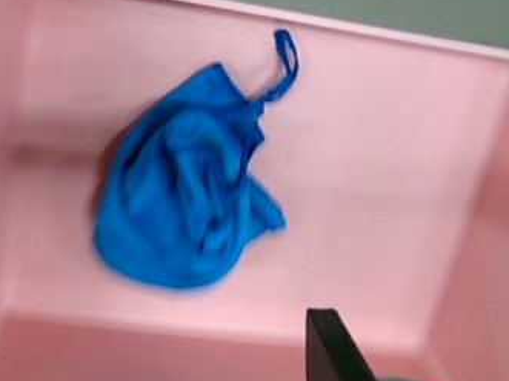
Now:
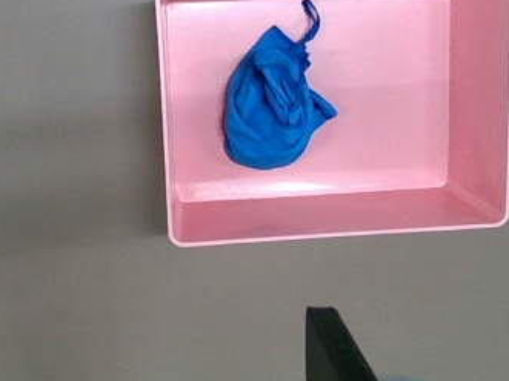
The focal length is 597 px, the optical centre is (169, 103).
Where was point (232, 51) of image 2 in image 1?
[137, 90]
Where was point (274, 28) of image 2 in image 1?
[217, 67]
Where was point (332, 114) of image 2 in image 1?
[278, 224]
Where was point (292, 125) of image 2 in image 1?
[210, 253]
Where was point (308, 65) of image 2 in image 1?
[258, 145]
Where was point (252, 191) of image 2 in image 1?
[125, 317]
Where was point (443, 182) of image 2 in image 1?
[416, 344]
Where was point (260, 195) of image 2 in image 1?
[136, 322]
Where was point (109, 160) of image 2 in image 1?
out of view
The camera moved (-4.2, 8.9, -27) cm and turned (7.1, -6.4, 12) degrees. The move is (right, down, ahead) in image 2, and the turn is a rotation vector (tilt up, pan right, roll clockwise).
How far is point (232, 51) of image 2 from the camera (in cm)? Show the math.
In image 1: (137, 90)
Lens distortion: small
Without the rotation = (137, 90) rotated by (-7.1, 6.4, -12) degrees = (209, 164)
Disparity in y = 164 - 51 = 113 px
Pixels from centre = 164 - 103 = 61 px
Depth = (focal length * move down - pixels from centre * move ahead) / disparity = (597 * 8.9 - 61 * (-27)) / 113 = (5313.3 - (-1647)) / 113 = 6960.3 / 113 = 61.6 cm
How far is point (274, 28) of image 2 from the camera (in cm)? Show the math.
In image 1: (217, 67)
Lens distortion: small
Without the rotation = (217, 67) rotated by (-7.1, 6.4, -12) degrees = (284, 124)
Disparity in y = 124 - 28 = 96 px
Pixels from centre = 124 - 103 = 21 px
Depth = (focal length * move down - pixels from centre * move ahead) / disparity = (597 * 8.9 - 21 * (-27)) / 96 = (5313.3 - (-567)) / 96 = 5880.3 / 96 = 61.3 cm
